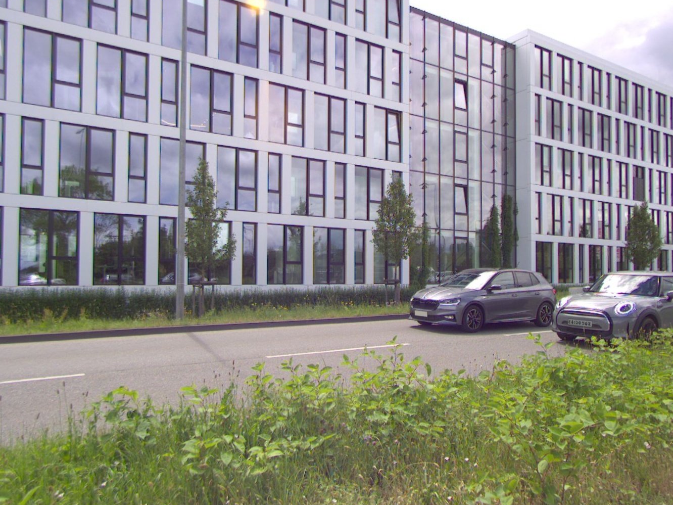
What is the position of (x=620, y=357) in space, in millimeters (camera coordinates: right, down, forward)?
(3009, 1074, 5372)

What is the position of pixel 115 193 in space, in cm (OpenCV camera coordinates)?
(-955, -246, 2125)

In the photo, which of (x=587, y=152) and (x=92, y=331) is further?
(x=587, y=152)

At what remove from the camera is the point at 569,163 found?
4008 cm

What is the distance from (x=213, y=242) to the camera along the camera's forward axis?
60.5 ft

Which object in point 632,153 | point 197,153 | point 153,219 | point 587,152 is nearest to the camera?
point 197,153

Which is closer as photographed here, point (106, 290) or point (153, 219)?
point (106, 290)

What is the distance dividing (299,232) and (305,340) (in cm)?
1742

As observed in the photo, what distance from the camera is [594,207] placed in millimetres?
41586

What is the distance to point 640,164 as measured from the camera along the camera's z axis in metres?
46.0

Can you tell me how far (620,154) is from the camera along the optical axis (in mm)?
43988

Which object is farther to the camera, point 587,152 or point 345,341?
point 587,152

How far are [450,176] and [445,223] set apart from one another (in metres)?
5.16

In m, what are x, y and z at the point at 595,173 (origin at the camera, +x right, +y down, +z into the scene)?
(21.56, -6.33, 42.39)

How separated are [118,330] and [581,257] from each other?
38.8 metres

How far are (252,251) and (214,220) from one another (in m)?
5.88

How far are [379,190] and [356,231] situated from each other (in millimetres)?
2643

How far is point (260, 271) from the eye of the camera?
2493cm

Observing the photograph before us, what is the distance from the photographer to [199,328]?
35.2 feet

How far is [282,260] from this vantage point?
84.7ft

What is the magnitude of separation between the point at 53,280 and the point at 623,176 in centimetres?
4476

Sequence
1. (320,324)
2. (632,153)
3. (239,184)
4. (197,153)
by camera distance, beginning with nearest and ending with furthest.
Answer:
(320,324) < (197,153) < (239,184) < (632,153)

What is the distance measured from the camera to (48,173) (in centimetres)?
1984
